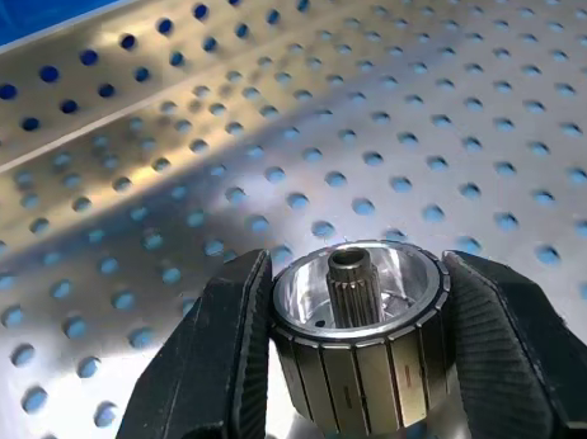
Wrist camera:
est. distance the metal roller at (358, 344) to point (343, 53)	16.0 cm
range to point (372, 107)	18.8 cm
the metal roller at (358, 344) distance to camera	8.1 cm
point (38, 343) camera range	14.0 cm
